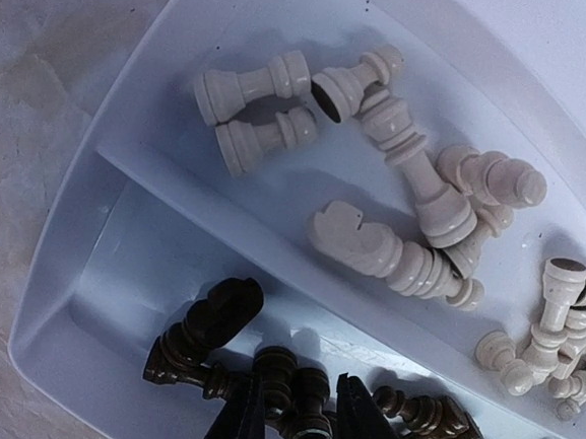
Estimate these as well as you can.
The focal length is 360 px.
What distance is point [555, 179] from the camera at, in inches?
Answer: 4.3
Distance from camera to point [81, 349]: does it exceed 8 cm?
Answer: Yes
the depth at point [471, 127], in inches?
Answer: 4.1
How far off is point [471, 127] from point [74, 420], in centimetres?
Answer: 21.4
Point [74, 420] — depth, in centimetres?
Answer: 13.6
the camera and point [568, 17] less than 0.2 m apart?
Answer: Yes
